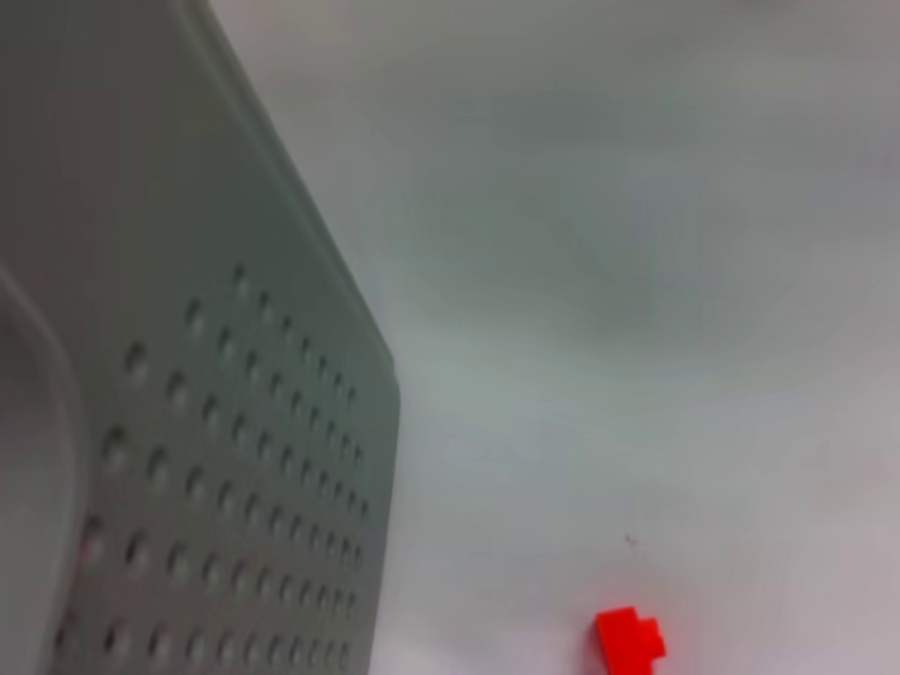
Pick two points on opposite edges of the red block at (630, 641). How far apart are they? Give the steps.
Physical size: about 1.5 cm
Endpoints: (598, 641), (664, 641)
Apparent size = 664 - 598 = 66 px
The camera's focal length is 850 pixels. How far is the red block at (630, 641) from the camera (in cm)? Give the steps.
Distance = focal length * physical size / apparent size = 850 * 1.5 / 66 = 19.3 cm
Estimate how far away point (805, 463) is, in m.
0.215
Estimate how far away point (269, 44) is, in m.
0.289
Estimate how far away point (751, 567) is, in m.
0.210
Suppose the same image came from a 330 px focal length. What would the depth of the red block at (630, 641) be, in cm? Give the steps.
Distance = focal length * physical size / apparent size = 330 * 1.5 / 66 = 7.5 cm
